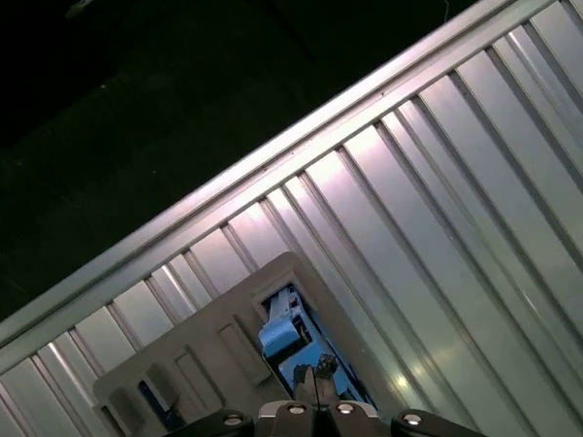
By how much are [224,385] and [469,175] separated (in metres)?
0.27

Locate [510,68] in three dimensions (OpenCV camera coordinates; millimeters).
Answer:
(192, -131, 334)

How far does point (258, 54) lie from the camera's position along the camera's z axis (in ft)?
3.69

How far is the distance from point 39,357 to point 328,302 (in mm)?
253

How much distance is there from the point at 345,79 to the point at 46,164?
0.91m

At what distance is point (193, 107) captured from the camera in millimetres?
1118

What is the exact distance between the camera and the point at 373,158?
331mm

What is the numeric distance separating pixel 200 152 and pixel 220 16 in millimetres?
411

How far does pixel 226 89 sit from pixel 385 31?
498 mm

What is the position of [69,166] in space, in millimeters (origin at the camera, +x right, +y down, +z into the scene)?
(-648, -151, 1108)

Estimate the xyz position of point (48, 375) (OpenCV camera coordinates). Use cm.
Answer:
(-20.8, 13.4, 32.3)

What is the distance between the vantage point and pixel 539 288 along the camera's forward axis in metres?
0.33

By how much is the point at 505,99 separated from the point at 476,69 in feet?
0.12

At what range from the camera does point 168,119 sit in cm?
111.6

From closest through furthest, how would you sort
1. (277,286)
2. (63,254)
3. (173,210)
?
(277,286), (173,210), (63,254)

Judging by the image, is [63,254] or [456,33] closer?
[456,33]

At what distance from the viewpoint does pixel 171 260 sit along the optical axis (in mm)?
326

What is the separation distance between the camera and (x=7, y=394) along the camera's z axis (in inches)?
12.74

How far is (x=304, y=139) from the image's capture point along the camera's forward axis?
33.3 cm

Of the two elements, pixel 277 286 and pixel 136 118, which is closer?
pixel 277 286

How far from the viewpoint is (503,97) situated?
33.3cm

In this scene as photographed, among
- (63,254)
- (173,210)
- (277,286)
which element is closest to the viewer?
(277,286)

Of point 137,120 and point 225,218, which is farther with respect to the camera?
point 137,120
